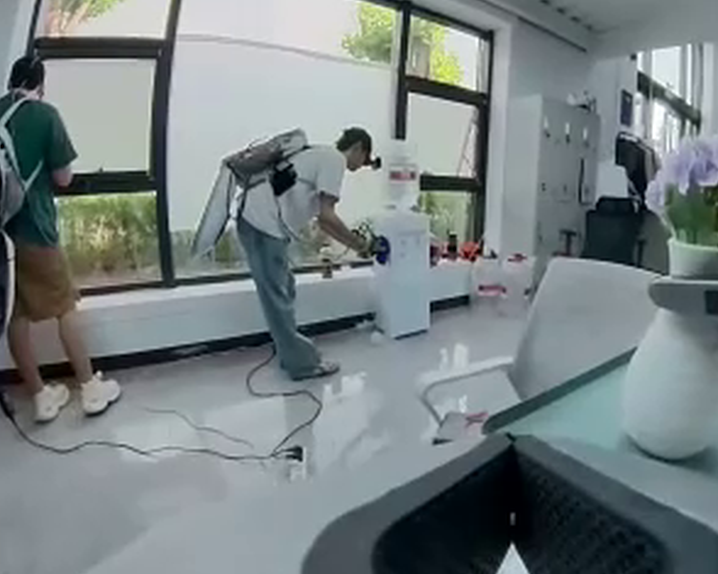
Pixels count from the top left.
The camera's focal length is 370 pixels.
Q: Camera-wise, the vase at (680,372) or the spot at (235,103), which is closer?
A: That would be the vase at (680,372).
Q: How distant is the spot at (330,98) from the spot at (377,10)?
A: About 0.83 m apart.
